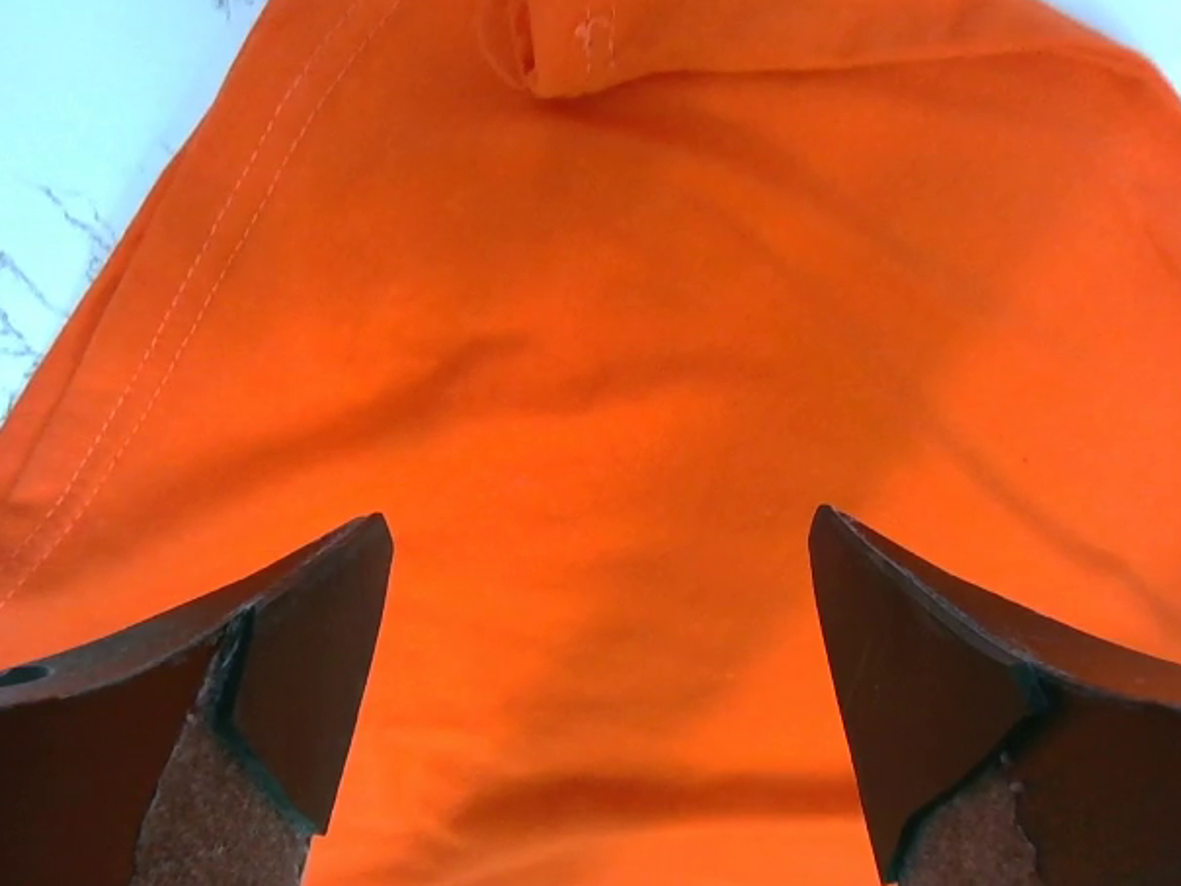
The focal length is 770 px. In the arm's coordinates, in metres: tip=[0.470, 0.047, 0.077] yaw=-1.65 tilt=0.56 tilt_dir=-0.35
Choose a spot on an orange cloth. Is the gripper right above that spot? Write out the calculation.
Orange cloth: at (586, 270)
Where the gripper would land: (562, 433)
Gap right in the picture ≈ 0.007 m
Gap up in the picture ≈ 0.044 m
Picture right, in the arm's axes = (cos(yaw), sin(yaw)) = (cos(-1.65), sin(-1.65)) = (-0.079, -0.997)
Picture up, in the arm's axes = (-sin(yaw), cos(yaw)) = (0.997, -0.079)
Move = gap right · picture right + gap up · picture up = 0.007 · (-0.079, -0.997) + 0.044 · (0.997, -0.079) = (0.043, -0.010) m
New position = tip + move = (0.470, 0.047) + (0.043, -0.010) = (0.513, 0.037) m
Distance to move = √(0.043² + (-0.010)²) = 0.044 m
Lined up (within 0.02 m)? 0.044 ≥ 0.02, so no
